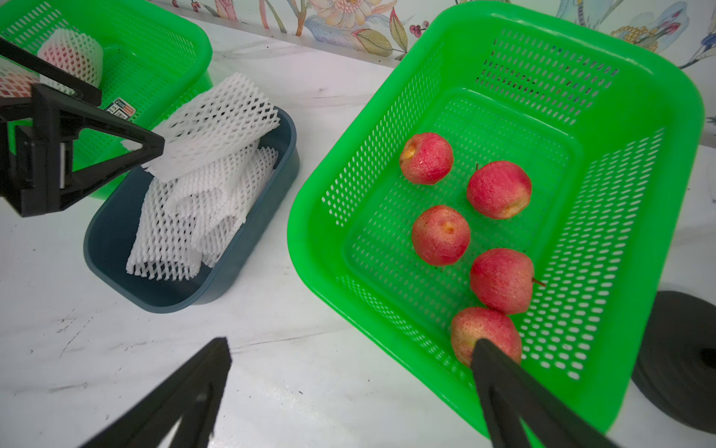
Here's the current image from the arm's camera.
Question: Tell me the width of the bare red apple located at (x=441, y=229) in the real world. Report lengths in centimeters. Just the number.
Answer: 5.8

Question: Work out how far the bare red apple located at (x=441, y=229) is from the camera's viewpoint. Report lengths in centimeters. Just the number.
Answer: 24.8

